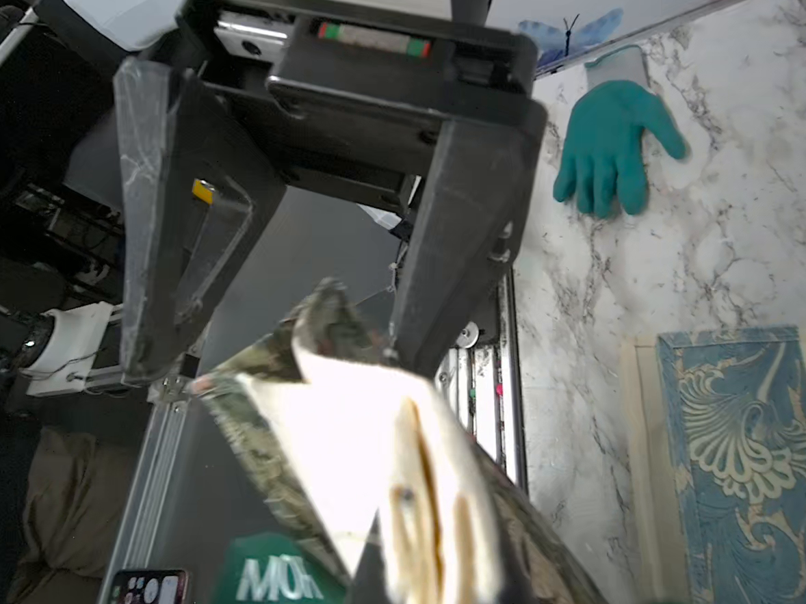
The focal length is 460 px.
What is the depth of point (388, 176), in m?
0.137
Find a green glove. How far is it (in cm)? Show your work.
Location: (620, 107)
Edges: (577, 197), (656, 96)
Span in pixels = sqrt((656 - 577)**2 + (197 - 96)**2) = 128 px
Real span ~ 14.3 cm
Depth = focal length * real span / span in pixels = 460 * 14.3 / 128 = 51.4 cm
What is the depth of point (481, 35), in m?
0.112
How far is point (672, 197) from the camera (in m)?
0.474
